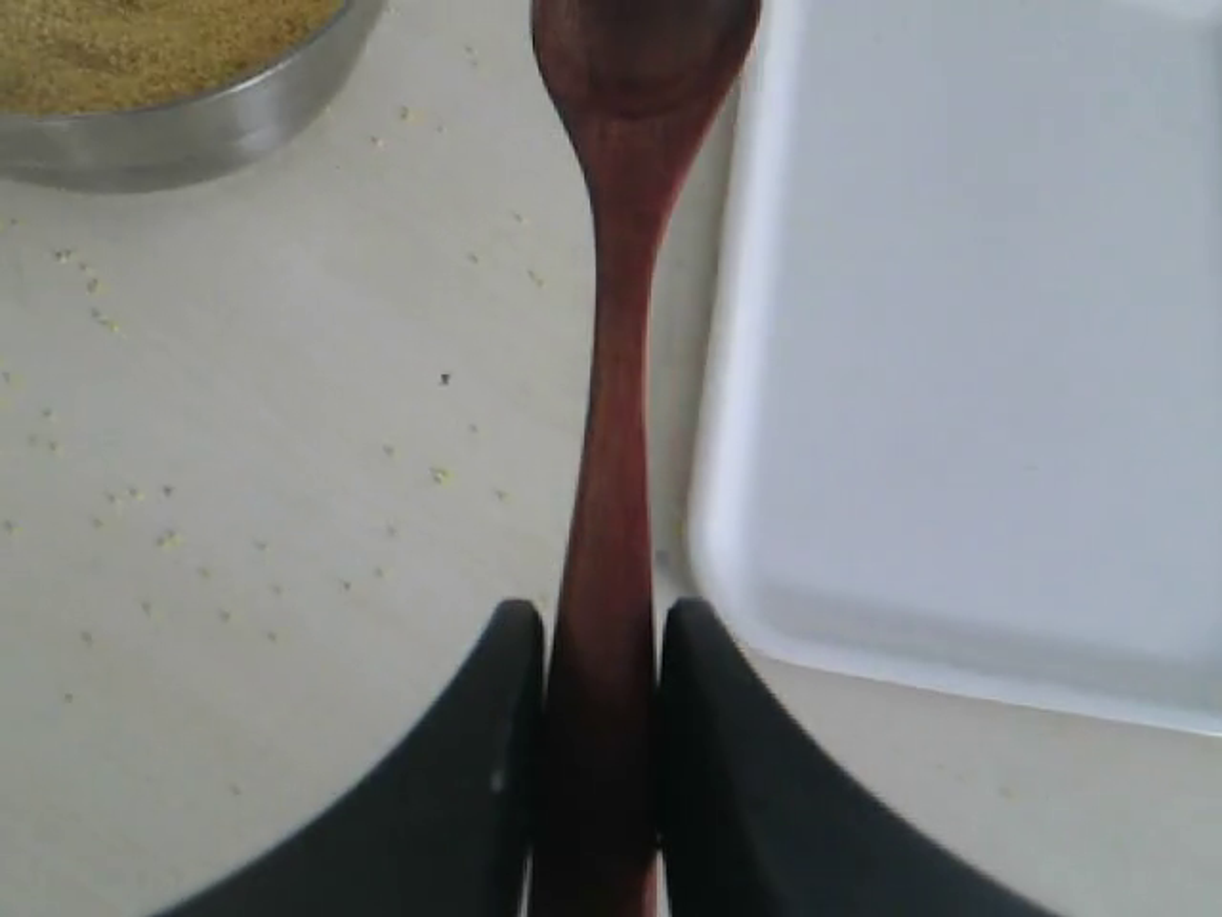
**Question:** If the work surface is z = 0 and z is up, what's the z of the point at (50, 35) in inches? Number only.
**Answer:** 1.9

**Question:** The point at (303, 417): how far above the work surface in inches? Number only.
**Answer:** 0.0

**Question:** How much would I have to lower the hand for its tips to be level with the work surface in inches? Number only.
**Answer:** 4.9

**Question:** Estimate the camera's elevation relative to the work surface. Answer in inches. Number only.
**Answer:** 9.7

